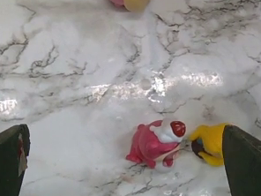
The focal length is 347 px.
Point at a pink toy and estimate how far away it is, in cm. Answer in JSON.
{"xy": [156, 143], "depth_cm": 27.1}
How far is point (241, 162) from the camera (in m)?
0.12
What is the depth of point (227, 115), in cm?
35.7
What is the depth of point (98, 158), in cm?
30.8
